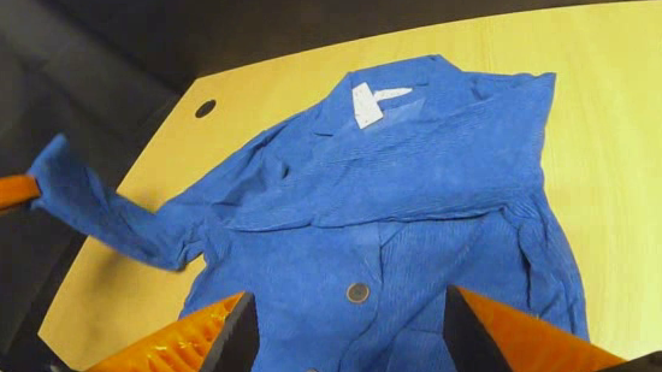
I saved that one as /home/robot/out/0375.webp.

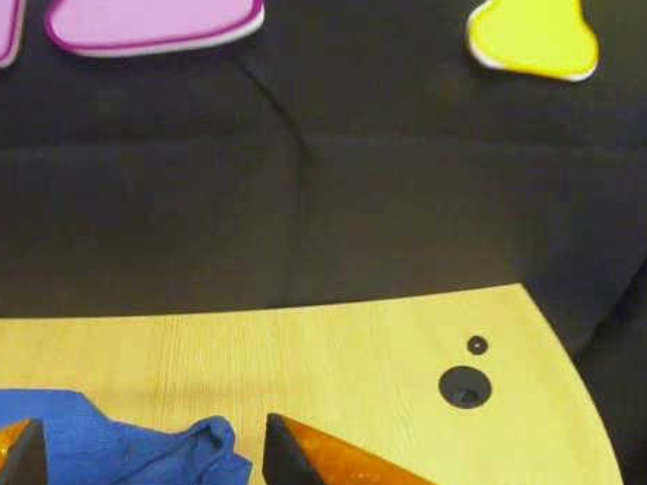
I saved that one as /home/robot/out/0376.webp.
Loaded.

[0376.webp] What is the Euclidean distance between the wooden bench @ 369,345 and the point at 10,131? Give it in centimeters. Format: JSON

{"estimate_cm": 40.2}

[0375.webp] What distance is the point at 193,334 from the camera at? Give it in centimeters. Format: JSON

{"estimate_cm": 11.5}

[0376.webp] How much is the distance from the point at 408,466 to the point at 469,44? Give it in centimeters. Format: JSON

{"estimate_cm": 37.6}

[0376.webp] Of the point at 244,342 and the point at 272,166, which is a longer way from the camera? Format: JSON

{"estimate": "point at 244,342"}

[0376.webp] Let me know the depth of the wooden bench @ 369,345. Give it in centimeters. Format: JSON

{"estimate_cm": 45.2}

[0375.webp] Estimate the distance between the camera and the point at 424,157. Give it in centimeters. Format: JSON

{"estimate_cm": 41.5}

